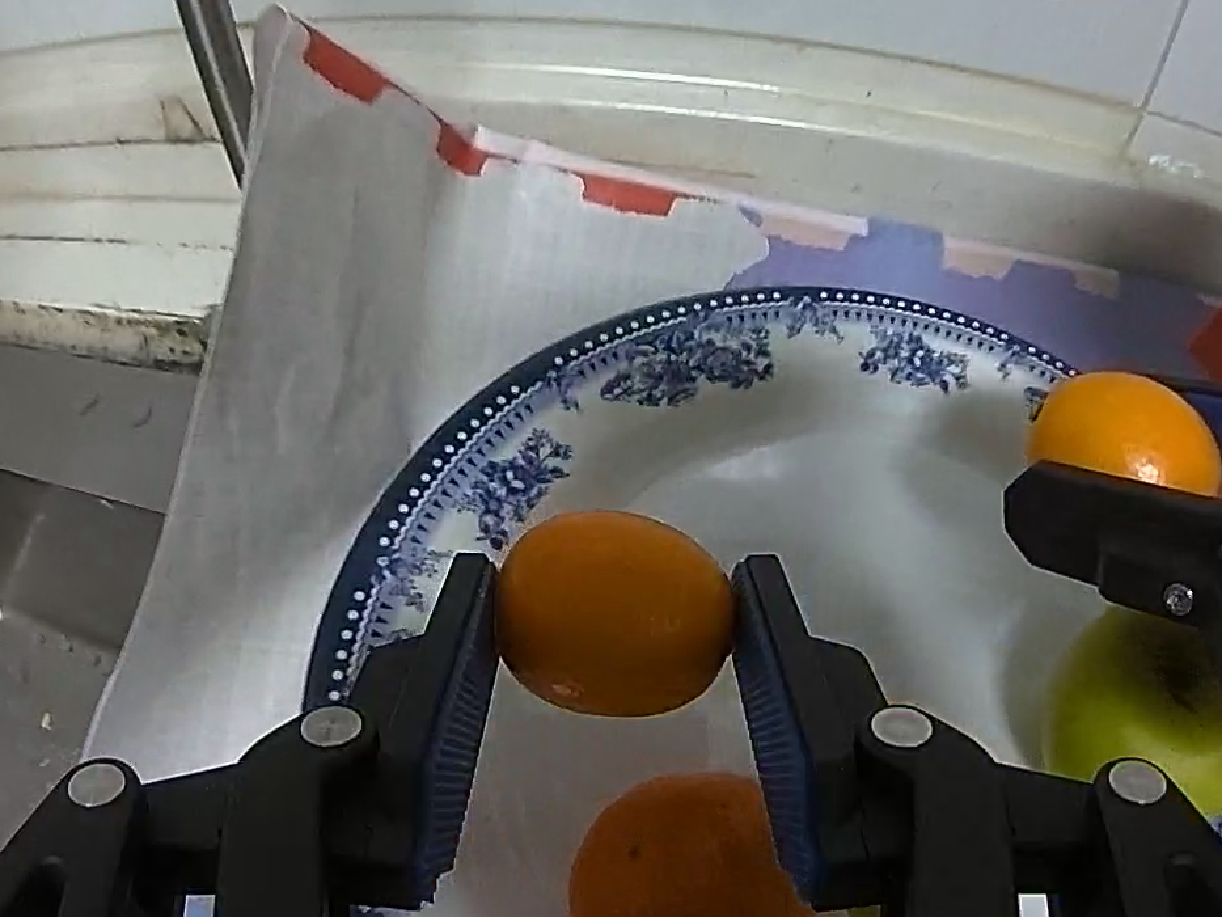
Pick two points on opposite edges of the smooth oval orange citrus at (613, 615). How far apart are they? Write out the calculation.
Physical size ≈ 2.9 cm
Edge pixels: (607, 714), (621, 512)
Size in pixels = √((621 - 607)² + (714 - 512)²) = 202 px
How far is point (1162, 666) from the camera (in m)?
0.110
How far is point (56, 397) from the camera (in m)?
0.219
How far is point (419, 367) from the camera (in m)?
0.187
